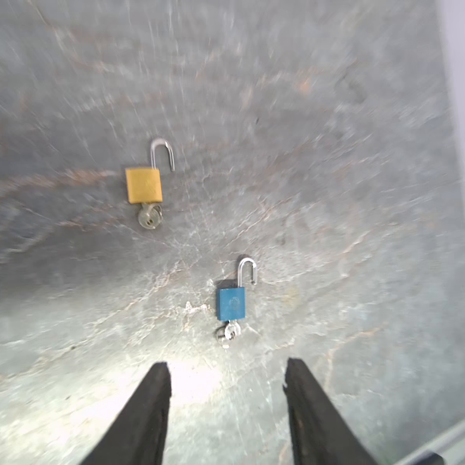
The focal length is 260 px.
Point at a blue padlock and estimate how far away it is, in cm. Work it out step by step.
Position in the image: (230, 296)
Edge pixels: (225, 321), (247, 257)
Apparent size = √((247 - 225)² + (321 - 257)²) = 68 px
Physical size ≈ 5.6 cm
Depth = focal length · physical size / apparent size = 260 · 5.6 / 68 = 21.4 cm
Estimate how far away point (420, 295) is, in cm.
33.8
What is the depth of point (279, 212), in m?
0.260
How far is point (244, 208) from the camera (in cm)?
24.4
